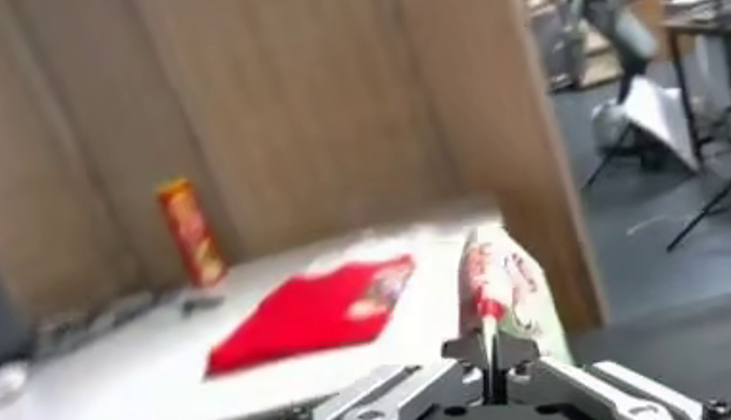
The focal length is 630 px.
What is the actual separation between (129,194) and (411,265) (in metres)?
0.972

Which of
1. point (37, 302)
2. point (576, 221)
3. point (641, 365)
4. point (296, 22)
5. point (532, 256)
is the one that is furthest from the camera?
point (37, 302)

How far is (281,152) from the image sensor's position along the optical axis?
1.404m

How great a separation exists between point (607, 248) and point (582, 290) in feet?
5.245

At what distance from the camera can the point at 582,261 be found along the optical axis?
1.043 m

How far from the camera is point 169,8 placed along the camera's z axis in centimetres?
130.6

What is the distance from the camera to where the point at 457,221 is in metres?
1.088

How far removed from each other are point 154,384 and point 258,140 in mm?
619

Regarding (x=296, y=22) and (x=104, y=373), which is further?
(x=296, y=22)

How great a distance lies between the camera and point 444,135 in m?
1.401

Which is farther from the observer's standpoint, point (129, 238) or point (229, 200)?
point (129, 238)

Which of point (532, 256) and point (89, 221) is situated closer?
point (532, 256)

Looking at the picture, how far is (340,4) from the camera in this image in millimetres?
1326

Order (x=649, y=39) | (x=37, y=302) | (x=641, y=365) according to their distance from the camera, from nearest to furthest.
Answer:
(x=641, y=365)
(x=37, y=302)
(x=649, y=39)

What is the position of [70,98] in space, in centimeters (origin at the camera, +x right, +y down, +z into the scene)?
(-70.2, -26.9, 163.7)

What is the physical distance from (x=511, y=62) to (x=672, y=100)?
8.775 ft

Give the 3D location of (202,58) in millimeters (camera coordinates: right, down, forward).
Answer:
(-324, -308, 1338)

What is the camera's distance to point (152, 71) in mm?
1360

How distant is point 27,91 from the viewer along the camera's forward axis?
5.397 ft

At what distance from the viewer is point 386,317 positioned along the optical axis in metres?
0.809

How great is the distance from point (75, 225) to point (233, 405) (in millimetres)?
1100

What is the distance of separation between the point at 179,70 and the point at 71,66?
0.387 meters

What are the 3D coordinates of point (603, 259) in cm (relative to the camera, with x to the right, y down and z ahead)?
(97.0, 20.4, 246.5)
